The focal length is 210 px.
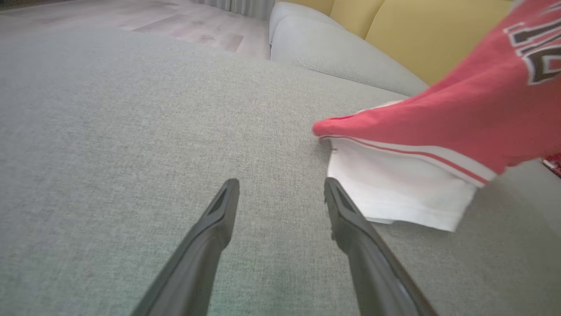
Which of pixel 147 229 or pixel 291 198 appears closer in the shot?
pixel 147 229

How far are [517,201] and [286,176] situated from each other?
0.923 ft

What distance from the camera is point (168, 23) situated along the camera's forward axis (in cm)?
178.5

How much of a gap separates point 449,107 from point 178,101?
23.2 centimetres

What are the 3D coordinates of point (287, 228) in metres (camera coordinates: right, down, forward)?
(0.005, 0.042, 0.147)

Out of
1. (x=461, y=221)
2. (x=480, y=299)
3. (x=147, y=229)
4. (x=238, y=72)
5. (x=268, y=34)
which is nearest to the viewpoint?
(x=147, y=229)

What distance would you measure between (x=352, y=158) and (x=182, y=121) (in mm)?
159

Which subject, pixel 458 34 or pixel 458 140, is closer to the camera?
pixel 458 140

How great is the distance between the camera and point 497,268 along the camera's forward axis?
170 millimetres

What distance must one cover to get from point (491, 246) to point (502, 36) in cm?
17.3

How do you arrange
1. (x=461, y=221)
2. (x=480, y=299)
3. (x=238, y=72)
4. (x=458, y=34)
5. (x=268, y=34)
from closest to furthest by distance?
(x=480, y=299) < (x=461, y=221) < (x=238, y=72) < (x=458, y=34) < (x=268, y=34)

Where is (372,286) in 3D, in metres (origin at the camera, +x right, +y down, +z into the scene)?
(0.027, 0.034, 0.062)

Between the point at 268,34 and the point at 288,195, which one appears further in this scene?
the point at 268,34

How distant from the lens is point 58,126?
0.156m

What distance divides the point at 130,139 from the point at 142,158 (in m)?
0.023

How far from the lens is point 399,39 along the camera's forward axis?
108.8 centimetres

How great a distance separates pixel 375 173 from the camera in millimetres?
190

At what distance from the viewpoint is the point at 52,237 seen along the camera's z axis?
0.364 feet

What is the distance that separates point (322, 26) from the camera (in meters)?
1.090

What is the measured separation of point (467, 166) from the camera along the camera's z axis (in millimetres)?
171

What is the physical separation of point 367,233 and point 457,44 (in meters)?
1.023

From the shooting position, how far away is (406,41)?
3.399ft

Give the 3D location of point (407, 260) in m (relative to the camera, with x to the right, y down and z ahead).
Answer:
(0.093, 0.068, 0.154)
